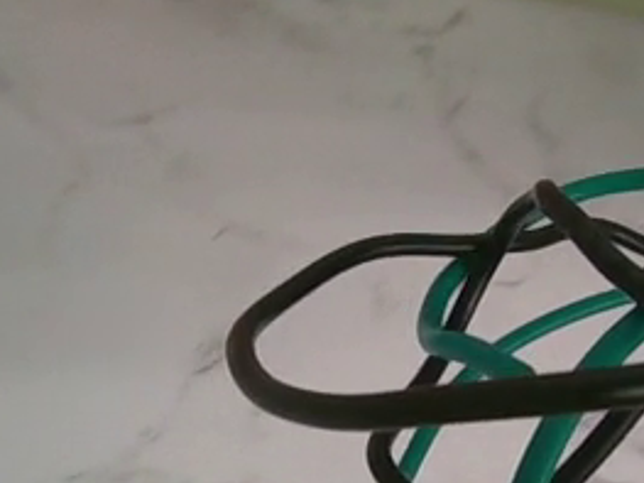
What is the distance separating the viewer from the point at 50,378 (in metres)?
0.26

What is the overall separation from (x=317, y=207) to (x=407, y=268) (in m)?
0.04

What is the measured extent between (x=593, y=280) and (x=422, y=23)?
0.11 meters

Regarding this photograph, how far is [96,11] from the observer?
0.30 meters

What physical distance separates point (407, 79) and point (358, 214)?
2.15 inches

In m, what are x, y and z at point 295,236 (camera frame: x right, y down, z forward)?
(-0.007, -0.001, 0.299)

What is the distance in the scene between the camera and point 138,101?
0.962 feet

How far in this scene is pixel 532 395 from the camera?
2.86 inches

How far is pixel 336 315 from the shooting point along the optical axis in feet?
0.97

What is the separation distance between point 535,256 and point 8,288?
0.556ft

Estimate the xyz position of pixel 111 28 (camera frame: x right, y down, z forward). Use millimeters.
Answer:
(-59, -60, 297)

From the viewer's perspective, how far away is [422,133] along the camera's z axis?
12.93 inches

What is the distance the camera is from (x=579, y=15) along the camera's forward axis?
14.67 inches

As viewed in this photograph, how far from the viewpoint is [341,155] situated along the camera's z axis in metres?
0.31

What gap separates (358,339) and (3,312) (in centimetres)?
10.0

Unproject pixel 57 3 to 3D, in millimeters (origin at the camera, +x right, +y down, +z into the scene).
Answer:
(-73, -66, 293)

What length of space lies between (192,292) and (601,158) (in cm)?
16.7

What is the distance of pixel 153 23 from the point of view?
30.3cm
